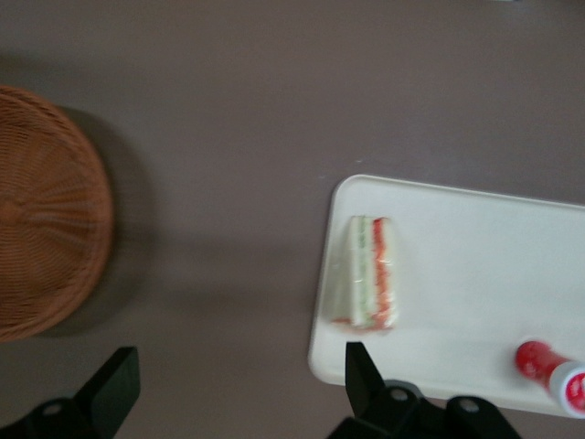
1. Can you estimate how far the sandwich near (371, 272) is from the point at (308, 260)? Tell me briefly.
Straight line: 8.6cm.
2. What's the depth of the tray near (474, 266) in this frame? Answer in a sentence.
The tray near (474, 266) sits about 44.6cm away.
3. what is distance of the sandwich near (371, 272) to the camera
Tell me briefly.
Estimated at 40.0cm.
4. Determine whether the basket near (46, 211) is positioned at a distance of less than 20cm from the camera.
Nope.
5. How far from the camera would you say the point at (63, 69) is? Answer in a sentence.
It's about 44.4cm away.
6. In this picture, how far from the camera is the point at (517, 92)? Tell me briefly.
Somewhere near 44.0cm.
